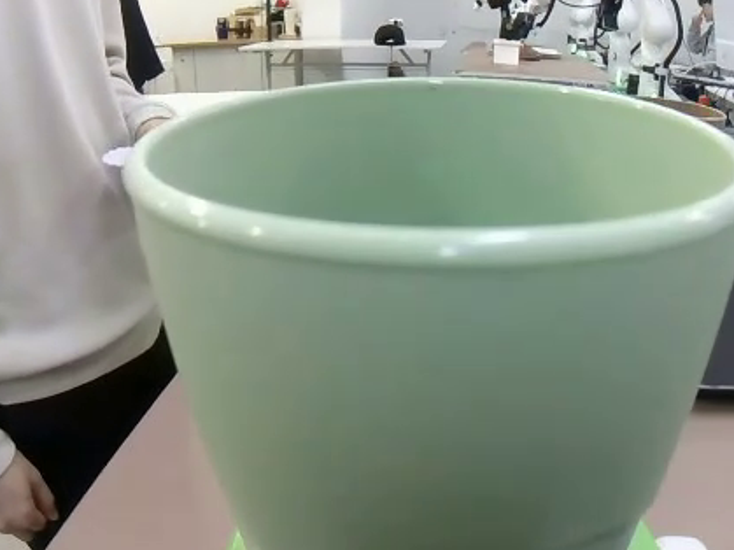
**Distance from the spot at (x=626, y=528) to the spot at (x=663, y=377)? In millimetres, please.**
29 mm

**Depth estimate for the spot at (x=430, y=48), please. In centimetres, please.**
329.4 cm

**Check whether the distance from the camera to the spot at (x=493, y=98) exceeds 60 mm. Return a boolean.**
True

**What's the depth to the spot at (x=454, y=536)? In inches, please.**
2.6 in

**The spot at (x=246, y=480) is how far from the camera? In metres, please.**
0.074 m

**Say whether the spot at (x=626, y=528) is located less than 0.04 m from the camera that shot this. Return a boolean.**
False

